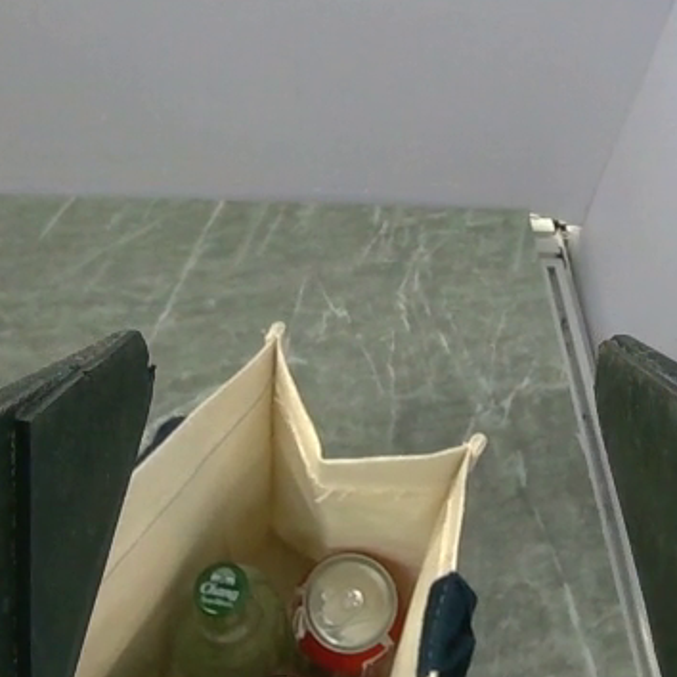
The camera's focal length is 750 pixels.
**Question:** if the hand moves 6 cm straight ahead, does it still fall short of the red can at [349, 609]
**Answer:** Nope

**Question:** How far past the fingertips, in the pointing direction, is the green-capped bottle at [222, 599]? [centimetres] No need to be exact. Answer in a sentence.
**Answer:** To be level with the green-capped bottle at [222, 599], the gripper must still advance 2 cm.

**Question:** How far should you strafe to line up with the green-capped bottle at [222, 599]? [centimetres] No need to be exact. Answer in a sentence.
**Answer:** Seen from the wrist camera, the green-capped bottle at [222, 599] is offset from the fingertips by 9 cm left.

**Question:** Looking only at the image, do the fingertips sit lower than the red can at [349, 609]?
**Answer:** Nope.

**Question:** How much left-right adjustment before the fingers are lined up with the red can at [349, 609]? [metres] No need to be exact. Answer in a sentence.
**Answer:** The lateral offset of the red can at [349, 609] from the gripper fingertips is 0.03 m left.

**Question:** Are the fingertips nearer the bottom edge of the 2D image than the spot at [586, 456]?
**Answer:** Nope.

